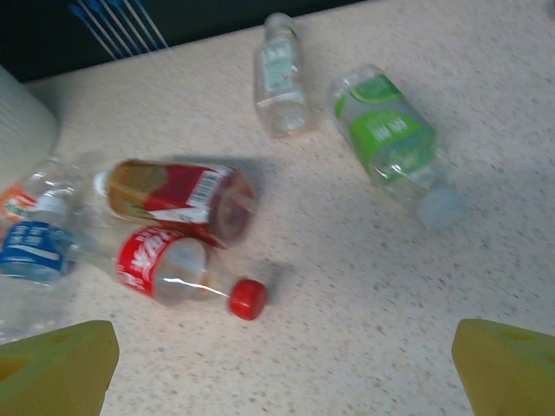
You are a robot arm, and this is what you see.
With x increasing rightward, is the step dx from the image centre to the bottle seen at (392,140) positive?
(1) no (2) yes
Answer:
(2)
From the middle of the image, which direction, left or right, should a sideways sweep go so that it meets the bottle seen at (392,140) on its way to the border?
(1) right (2) left
Answer:
(1)
